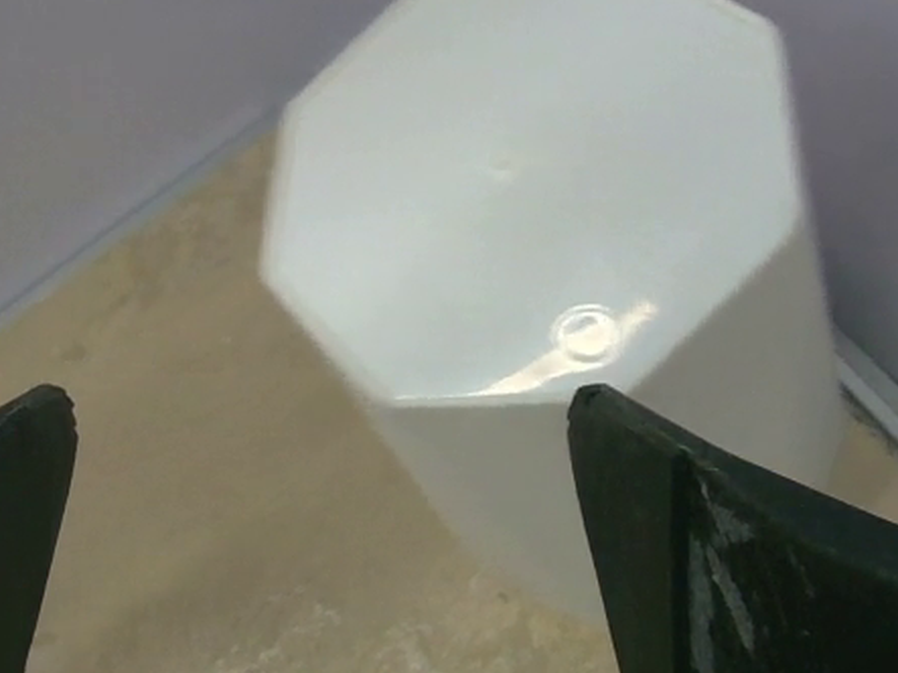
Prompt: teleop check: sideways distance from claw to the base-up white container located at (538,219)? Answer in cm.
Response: right by 5.9 centimeters

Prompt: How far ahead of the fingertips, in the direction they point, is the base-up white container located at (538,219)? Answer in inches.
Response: approx. 3.6 inches

